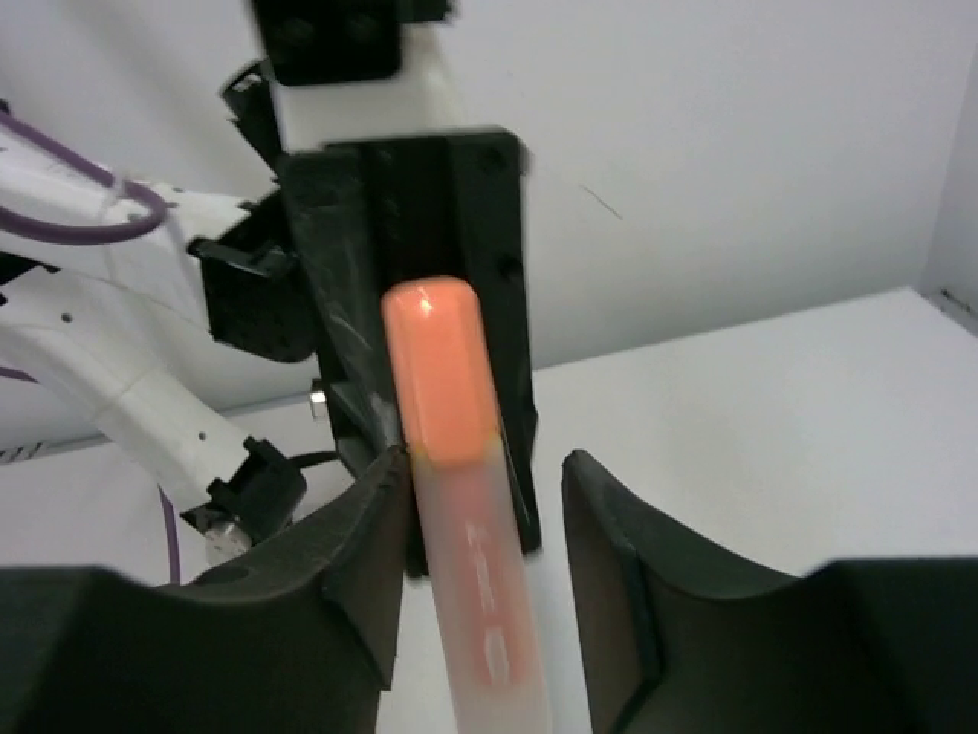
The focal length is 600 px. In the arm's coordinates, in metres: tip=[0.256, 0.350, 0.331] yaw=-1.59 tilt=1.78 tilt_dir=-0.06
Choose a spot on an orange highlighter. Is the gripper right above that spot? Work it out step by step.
Orange highlighter: at (433, 321)
Going straight down, the gripper lands at: (488, 465)
Error right in the image: about -0.006 m
Error up in the image: about 0.017 m
Image right, in the arm's axes = (cos(yaw), sin(yaw)) = (cos(-1.59), sin(-1.59)) = (-0.019, -1.000)
Image up, in the arm's axes = (-sin(yaw), cos(yaw)) = (1.000, -0.019)
Move = error right * image right + error up * image up = -0.006 * (-0.019, -1.000) + 0.017 * (1.000, -0.019) = (0.017, 0.006) m
New position = tip + move = (0.256, 0.350) + (0.017, 0.006) = (0.273, 0.356) m
Distance to move = sqrt(0.017^2 + 0.006^2) = 0.018 m
Lined up (within 0.02 m)? 0.018 < 0.02, so yes
